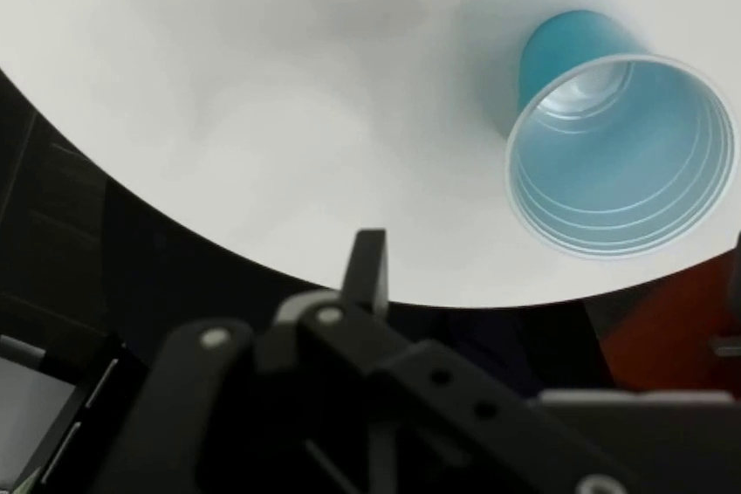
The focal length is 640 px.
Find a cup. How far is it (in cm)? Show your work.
Location: (623, 161)
Edges: (544, 236), (663, 59)
Span in the image = sqrt((663 - 544)**2 + (236 - 59)**2) = 213 px
True span ~ 10.3 cm
Distance = focal length * true span / span in the image = 640 * 10.3 / 213 = 30.9 cm
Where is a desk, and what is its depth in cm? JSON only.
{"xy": [266, 39], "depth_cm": 36.0}
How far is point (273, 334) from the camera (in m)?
0.117
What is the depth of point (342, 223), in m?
0.427
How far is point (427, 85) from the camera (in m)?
0.374
